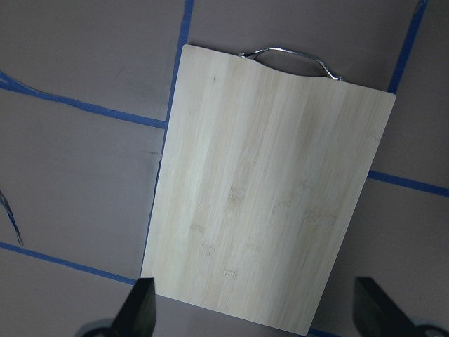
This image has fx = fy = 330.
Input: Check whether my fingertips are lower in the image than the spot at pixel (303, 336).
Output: No
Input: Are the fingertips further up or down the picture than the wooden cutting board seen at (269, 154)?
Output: Down
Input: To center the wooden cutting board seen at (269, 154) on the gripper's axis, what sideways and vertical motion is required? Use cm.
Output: Right 3.6cm, up 5.0cm
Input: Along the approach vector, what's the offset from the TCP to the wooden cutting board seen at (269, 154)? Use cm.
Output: 23.3cm
